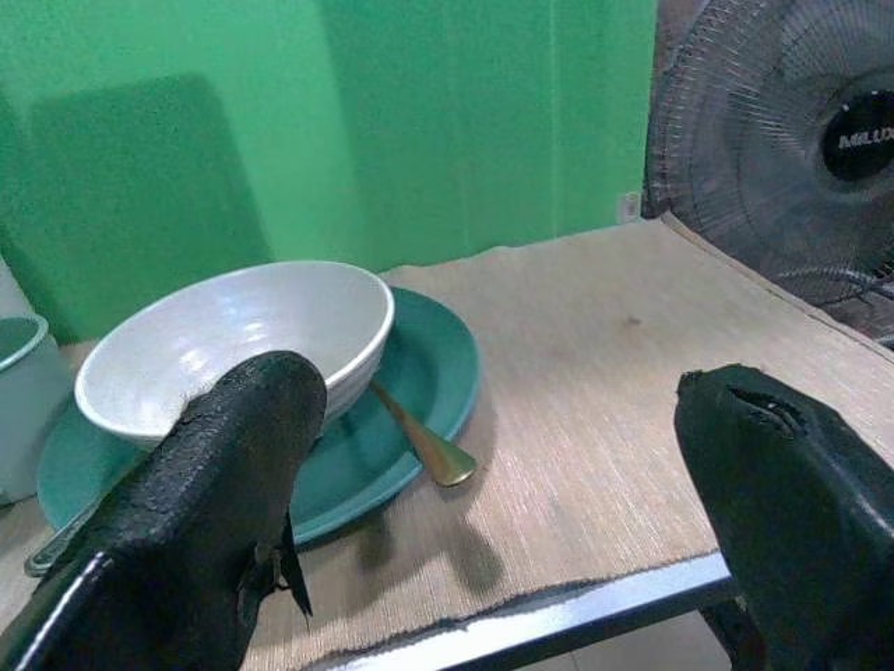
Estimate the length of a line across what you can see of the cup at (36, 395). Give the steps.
Physical size ≈ 9.4 cm
Edges: (36, 315), (36, 489)
Apparent size = 489 − 315 = 174 px
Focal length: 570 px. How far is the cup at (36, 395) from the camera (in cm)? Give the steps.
Distance = focal length × physical size / apparent size = 570 × 9.4 / 174 = 30.8 cm
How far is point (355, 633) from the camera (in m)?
0.223
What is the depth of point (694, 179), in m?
0.666
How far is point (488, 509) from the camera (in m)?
0.263
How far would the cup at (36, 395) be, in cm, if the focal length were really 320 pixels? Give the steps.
Distance = focal length × physical size / apparent size = 320 × 9.4 / 174 = 17.3 cm
